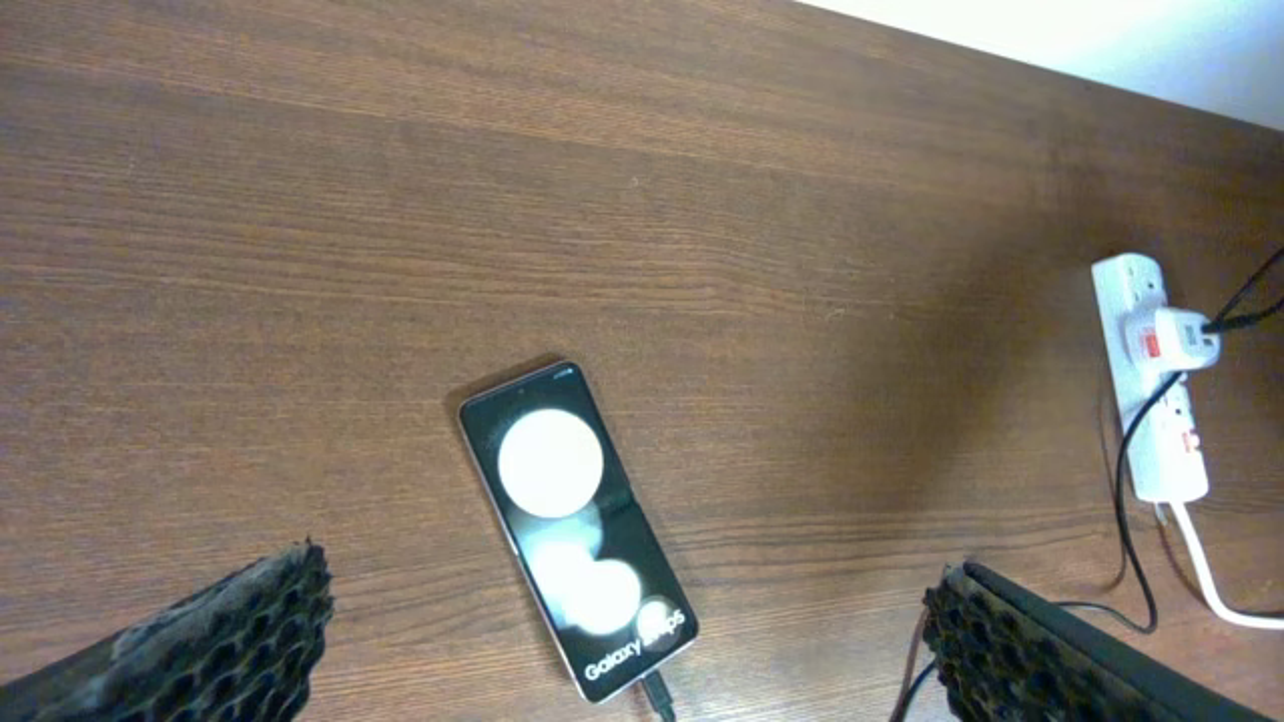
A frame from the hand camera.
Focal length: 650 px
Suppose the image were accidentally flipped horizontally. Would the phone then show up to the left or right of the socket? Right.
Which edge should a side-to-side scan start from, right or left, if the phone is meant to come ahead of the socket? Left.
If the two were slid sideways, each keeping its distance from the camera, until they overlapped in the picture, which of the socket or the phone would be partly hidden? The socket.
